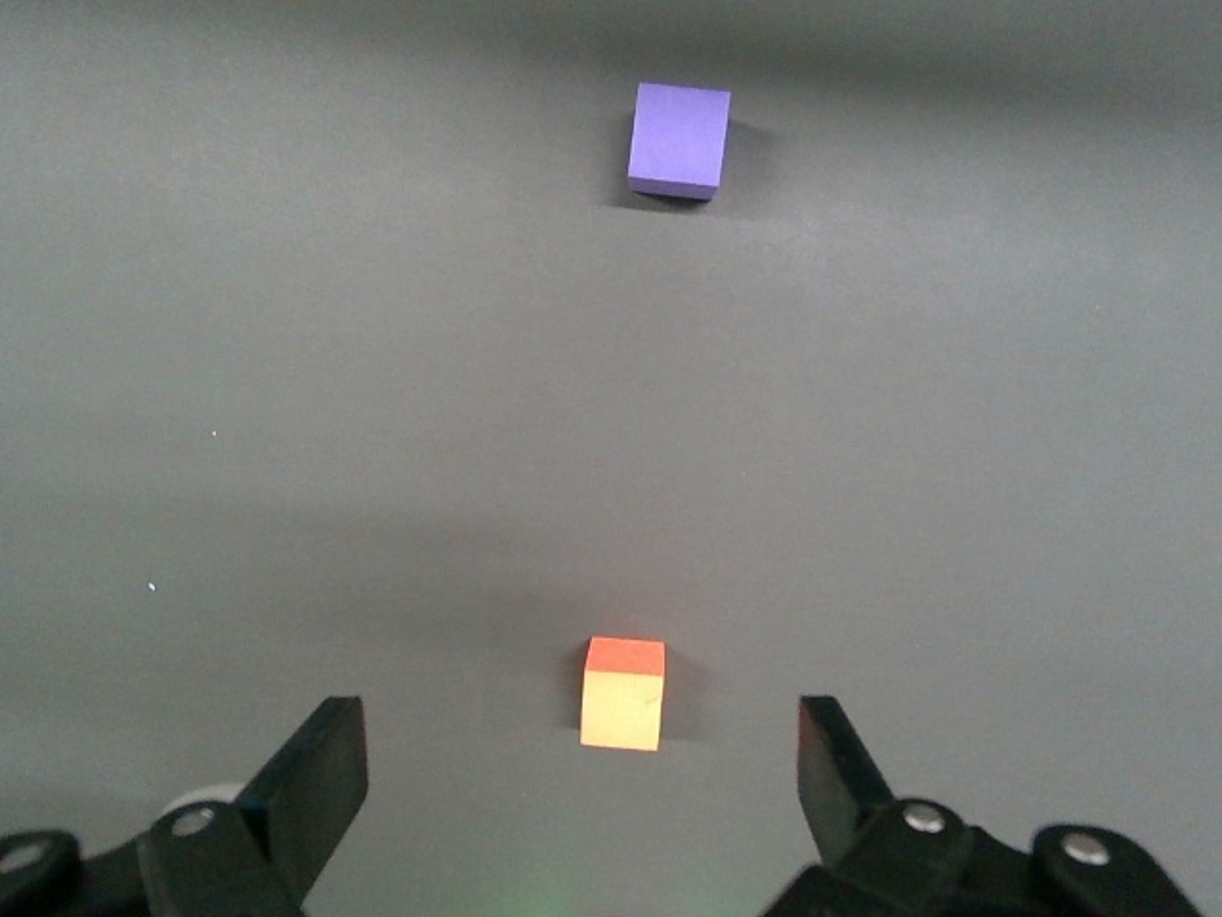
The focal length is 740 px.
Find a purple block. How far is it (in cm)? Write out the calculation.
Position in the image: (680, 123)
Edges: (632, 136), (725, 146)
Apparent size = sqrt((725 - 632)^2 + (146 - 136)^2) = 94 px
Actual size ≈ 6.2 cm
Distance = focal length * actual size / apparent size = 740 * 6.2 / 94 = 48.8 cm
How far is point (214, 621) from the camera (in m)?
0.63
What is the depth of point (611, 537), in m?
0.60
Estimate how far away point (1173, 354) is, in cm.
55.0
